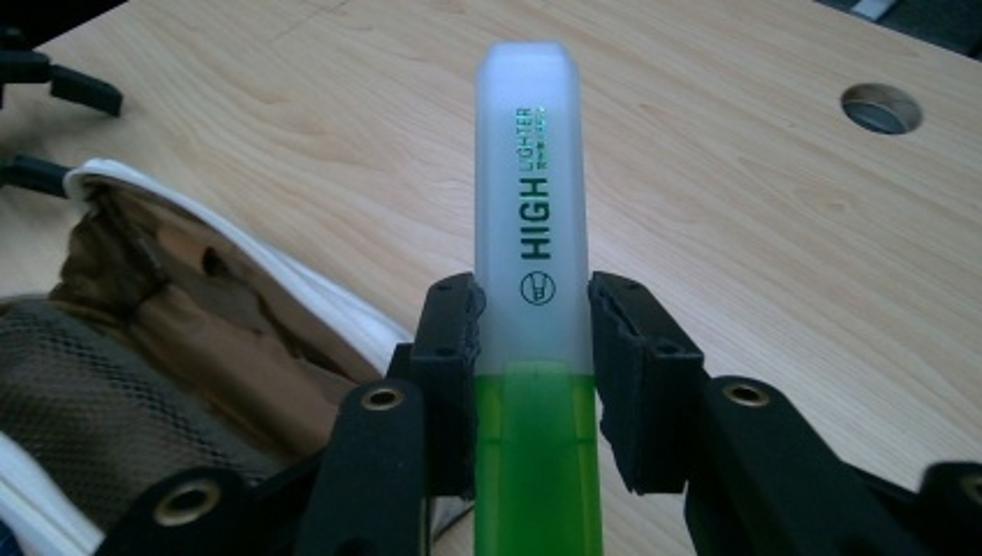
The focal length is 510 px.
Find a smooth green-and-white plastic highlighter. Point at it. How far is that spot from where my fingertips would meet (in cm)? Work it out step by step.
Where the fingertips would meet: at (530, 307), depth ≈ 11.2 cm
Smooth green-and-white plastic highlighter: at (536, 425), depth ≈ 8.5 cm
Ahead = object depth - fingertip depth = 8.5 - 11.2 = -2.7 cm
Right of the fingertips ≈ -0.1 cm
Down from the fingertips ≈ 1.8 cm
Distance = √(ahead² + right² + down²) = √((-2.7)² + (-0.1)² + 1.8²) = 3.2 cm
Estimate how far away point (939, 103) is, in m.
0.333
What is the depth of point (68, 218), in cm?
32.8
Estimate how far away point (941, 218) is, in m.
0.289
